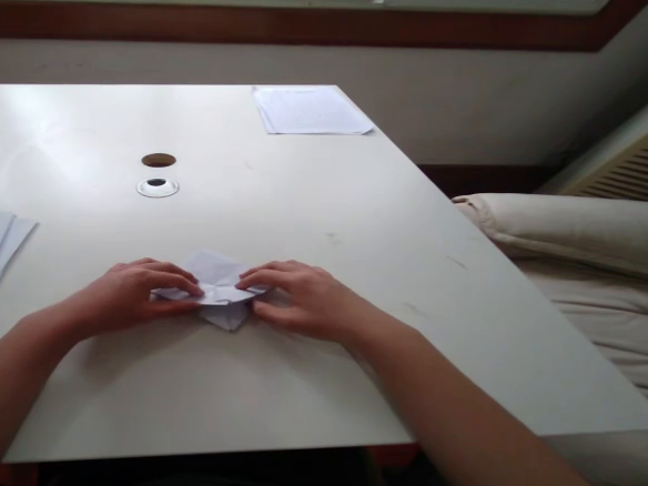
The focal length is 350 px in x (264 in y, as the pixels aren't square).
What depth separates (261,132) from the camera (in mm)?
716

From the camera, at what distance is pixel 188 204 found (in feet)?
1.591

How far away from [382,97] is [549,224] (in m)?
0.978

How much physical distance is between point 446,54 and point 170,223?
170.4 cm

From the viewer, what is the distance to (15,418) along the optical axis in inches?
7.62

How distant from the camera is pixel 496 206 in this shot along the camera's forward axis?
114.9cm

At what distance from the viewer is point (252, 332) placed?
344mm

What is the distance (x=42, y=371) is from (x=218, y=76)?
156.2 centimetres

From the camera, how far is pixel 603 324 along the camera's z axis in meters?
1.049

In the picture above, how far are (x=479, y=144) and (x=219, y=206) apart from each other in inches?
66.69

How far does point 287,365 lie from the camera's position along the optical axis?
33.2cm

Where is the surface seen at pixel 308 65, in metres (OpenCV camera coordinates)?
(-0.082, -0.960, 1.549)

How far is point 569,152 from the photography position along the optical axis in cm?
206.7

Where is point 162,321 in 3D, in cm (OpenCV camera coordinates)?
(-15.8, 10.7, 31.7)

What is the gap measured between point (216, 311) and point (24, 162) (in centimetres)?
50.0

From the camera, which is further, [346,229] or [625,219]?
[625,219]

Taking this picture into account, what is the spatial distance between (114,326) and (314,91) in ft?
2.974

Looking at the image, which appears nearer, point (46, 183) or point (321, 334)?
point (321, 334)

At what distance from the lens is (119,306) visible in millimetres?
263

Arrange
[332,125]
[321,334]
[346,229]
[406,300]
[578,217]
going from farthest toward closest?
1. [578,217]
2. [332,125]
3. [346,229]
4. [406,300]
5. [321,334]

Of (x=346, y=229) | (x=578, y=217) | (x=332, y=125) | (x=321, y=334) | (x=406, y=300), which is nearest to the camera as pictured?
(x=321, y=334)

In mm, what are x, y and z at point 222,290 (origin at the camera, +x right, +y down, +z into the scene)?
(-107, 69, 364)
